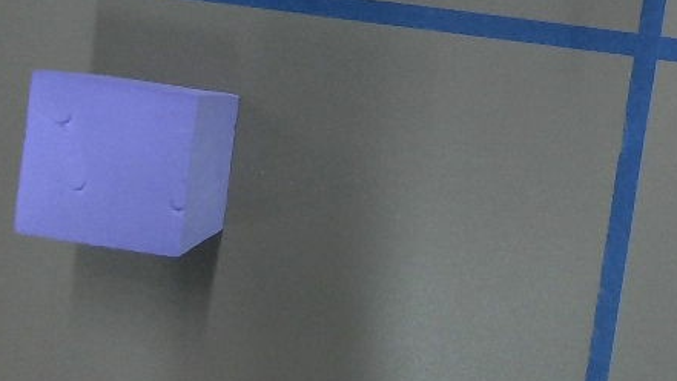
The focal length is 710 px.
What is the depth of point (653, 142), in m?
0.309
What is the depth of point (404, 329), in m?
0.316
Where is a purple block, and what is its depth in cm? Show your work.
Location: (126, 157)
Opposite edges: (23, 149), (228, 179)
Size in pixels = √((228 − 23)² + (179 − 149)²) = 207 px
Actual size ≈ 7.9 cm
Depth = focal length × actual size / size in pixels = 710 × 7.9 / 207 = 27.1 cm
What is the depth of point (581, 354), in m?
0.315
